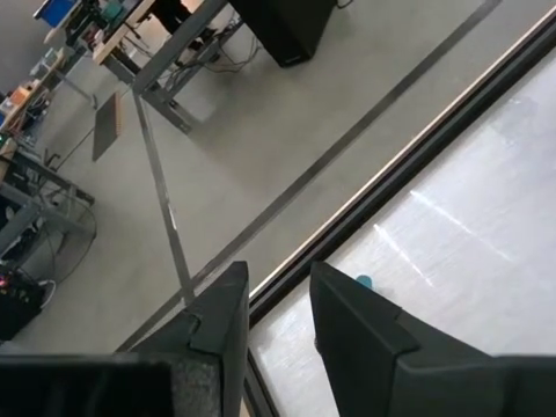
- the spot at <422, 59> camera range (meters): 1.79
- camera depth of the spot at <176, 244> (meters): 2.19
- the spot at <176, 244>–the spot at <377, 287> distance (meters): 1.94
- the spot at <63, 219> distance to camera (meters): 2.84
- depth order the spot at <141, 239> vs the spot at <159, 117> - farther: spot at <159, 117>
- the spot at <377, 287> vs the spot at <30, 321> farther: spot at <30, 321>
